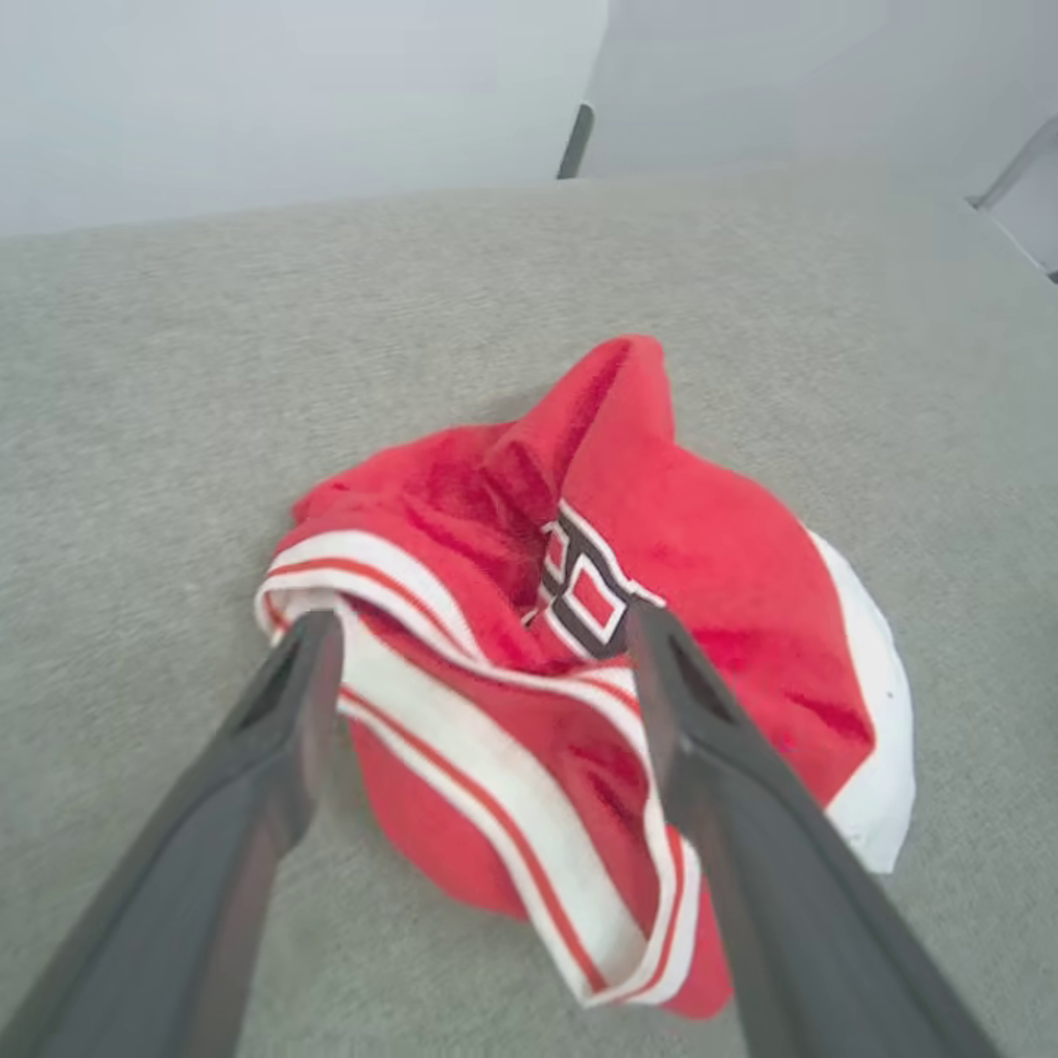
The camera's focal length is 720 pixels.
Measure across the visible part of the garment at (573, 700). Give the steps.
Real size ≈ 14.1 cm
Endpoints: (396, 848), (795, 518)
Size in the image = √((795 - 396)² + (848 - 518)²) = 518 px
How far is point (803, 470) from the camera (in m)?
0.337
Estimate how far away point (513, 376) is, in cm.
31.9
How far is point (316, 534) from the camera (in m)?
0.195
